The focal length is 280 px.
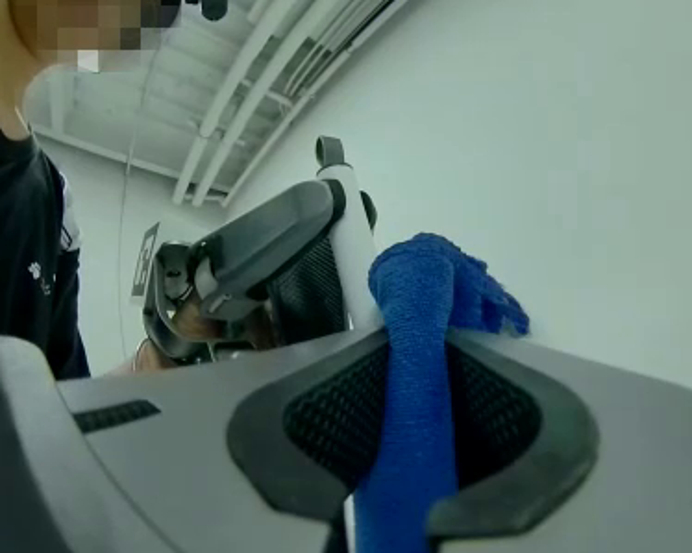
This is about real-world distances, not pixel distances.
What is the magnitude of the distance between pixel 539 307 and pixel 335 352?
26.22 inches

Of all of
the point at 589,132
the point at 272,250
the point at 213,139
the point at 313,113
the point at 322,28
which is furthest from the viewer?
the point at 213,139

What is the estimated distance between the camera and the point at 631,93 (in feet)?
1.099

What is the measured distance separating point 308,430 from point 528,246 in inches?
27.47

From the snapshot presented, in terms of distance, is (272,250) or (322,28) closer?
(272,250)

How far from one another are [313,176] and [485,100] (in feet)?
3.378

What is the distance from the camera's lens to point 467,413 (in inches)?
3.74

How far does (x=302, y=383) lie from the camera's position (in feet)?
0.255

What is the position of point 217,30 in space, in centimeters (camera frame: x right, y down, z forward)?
(-95.9, -148.1, 136.0)

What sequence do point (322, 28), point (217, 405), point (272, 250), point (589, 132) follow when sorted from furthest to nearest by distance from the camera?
point (322, 28)
point (589, 132)
point (272, 250)
point (217, 405)

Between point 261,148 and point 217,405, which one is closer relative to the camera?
point 217,405

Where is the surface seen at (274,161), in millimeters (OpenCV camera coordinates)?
(-554, -809, 1973)

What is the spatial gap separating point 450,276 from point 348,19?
5.585 ft

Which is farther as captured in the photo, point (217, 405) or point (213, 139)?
point (213, 139)

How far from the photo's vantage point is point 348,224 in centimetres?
14.5

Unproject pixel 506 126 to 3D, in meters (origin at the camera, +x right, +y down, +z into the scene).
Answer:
(0.450, -0.416, 0.625)

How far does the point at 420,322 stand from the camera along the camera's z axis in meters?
0.103

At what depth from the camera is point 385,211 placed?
3.344 feet

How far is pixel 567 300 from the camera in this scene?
524mm

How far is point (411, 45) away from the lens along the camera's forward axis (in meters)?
0.933

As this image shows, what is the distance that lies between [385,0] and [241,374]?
5.678ft

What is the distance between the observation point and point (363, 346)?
10.0 centimetres

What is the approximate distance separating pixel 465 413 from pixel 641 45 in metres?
0.919
